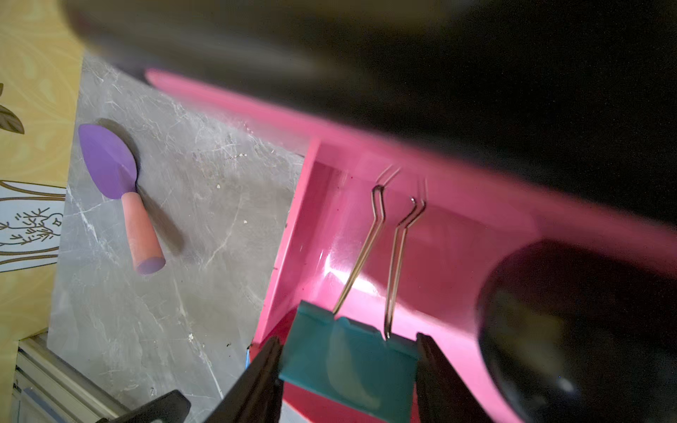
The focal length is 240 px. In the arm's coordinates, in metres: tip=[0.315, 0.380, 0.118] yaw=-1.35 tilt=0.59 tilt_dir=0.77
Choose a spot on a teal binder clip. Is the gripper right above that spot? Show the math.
Teal binder clip: at (344, 347)
Where the gripper would land: (346, 348)
Error right in the image ≈ 0.002 m
Error up in the image ≈ 0.006 m
Image right, in the arm's axes = (cos(yaw), sin(yaw)) = (cos(-1.35), sin(-1.35)) = (0.219, -0.976)
Image up, in the arm's axes = (-sin(yaw), cos(yaw)) = (0.976, 0.219)
Move = error right × image right + error up × image up = 0.002 × (0.219, -0.976) + 0.006 × (0.976, 0.219) = (0.006, -0.001) m
Target = tip + move = (0.315, 0.380) + (0.006, -0.001) = (0.321, 0.379) m
Length of the move = √(0.006² + (-0.001)²) = 0.006 m
Lined up (within 0.02 m)? 0.006 < 0.02, so yes
